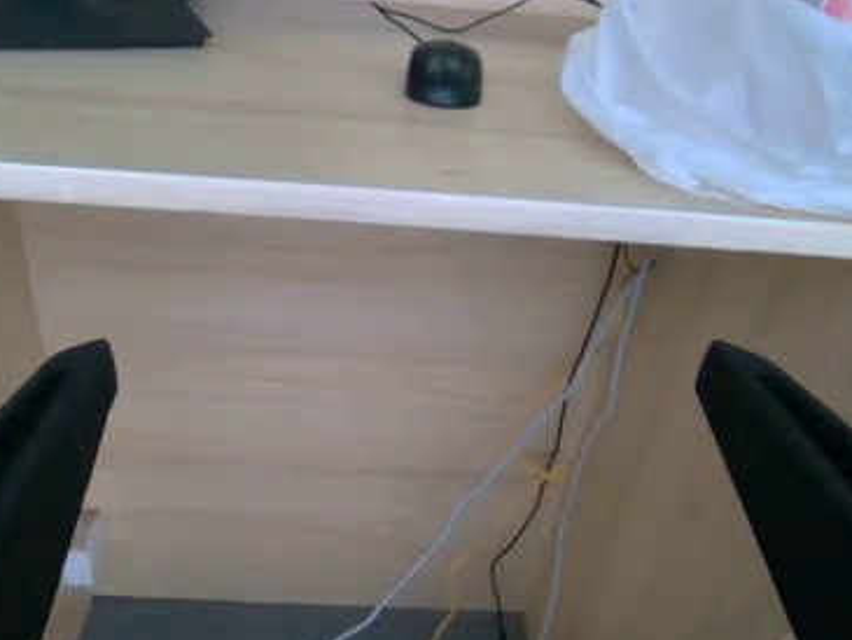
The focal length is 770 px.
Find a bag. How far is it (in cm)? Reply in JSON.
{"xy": [769, 108], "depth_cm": 35.1}
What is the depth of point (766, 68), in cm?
35.1
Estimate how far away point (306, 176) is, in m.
0.372
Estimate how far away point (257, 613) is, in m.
1.238
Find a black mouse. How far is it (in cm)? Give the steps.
Location: (442, 85)
Edge pixels: (407, 74), (482, 74)
Apparent size = 482 - 407 = 75 px
Real size ≈ 4.8 cm
Depth = focal length × real size / apparent size = 770 × 4.8 / 75 = 49.3 cm
